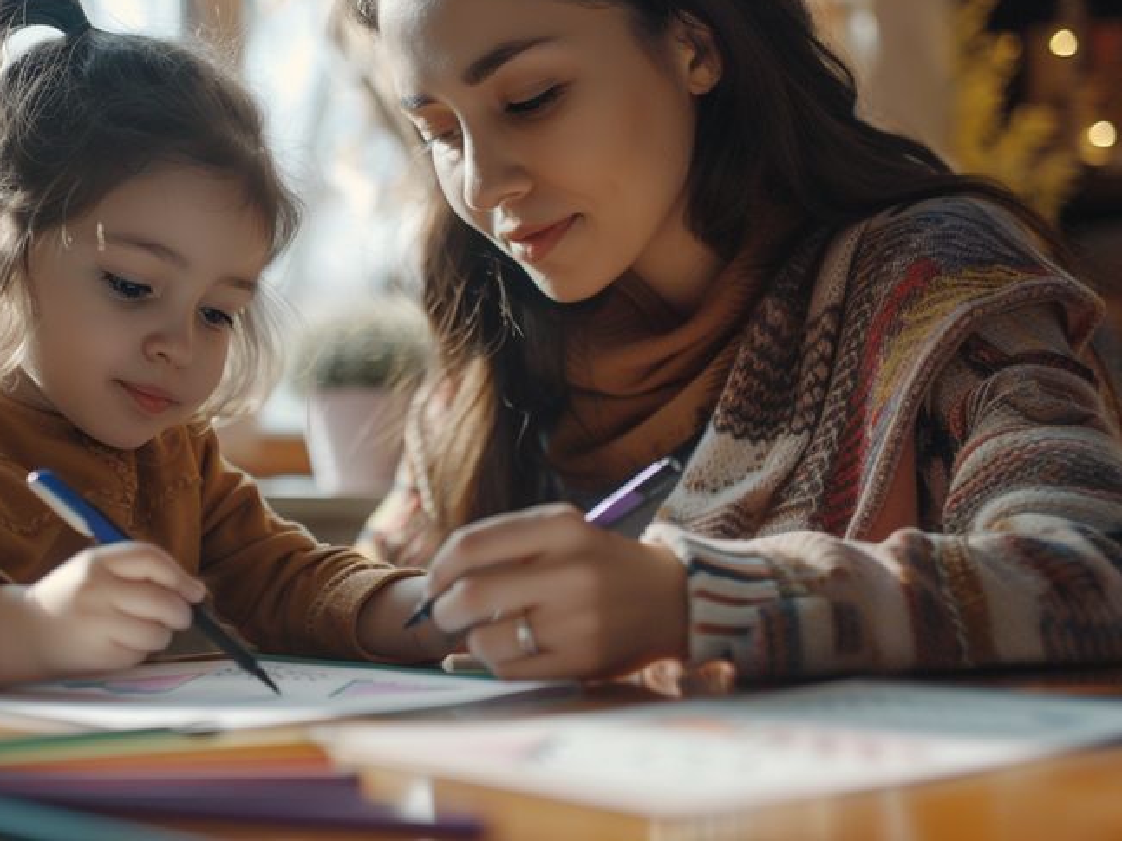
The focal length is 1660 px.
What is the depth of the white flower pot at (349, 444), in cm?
232.2
